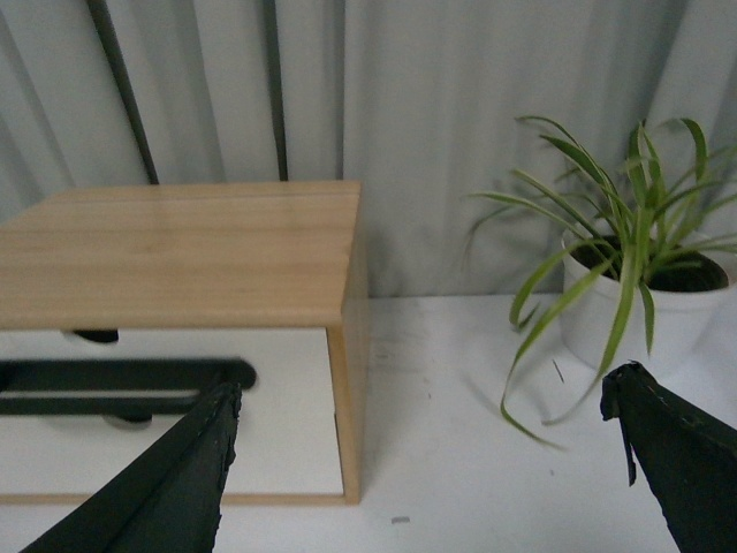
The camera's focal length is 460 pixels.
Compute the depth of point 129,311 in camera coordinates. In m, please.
Its depth is about 0.30 m.
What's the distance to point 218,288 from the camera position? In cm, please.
That's 32 cm.
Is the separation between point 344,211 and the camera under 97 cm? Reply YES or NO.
YES
